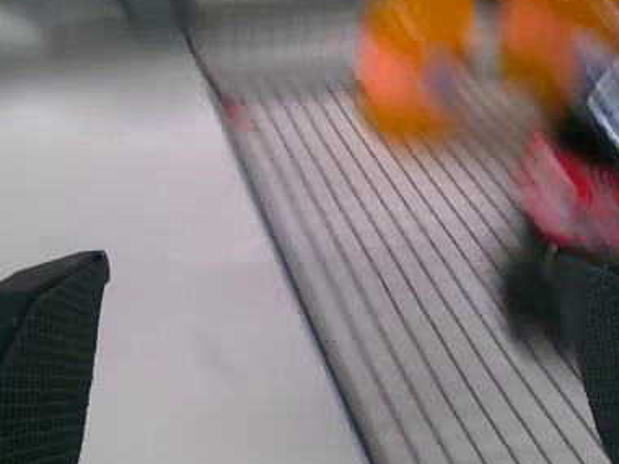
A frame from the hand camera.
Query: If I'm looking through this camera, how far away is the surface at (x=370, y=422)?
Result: 0.255 meters
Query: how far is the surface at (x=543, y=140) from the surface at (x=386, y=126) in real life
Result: 0.158 meters
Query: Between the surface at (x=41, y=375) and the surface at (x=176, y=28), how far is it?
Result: 0.460 meters
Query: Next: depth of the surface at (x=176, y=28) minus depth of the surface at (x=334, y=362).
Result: 0.216 meters
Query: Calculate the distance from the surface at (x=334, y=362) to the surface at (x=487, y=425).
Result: 0.066 meters
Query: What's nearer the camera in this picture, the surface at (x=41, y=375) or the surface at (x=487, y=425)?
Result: the surface at (x=41, y=375)
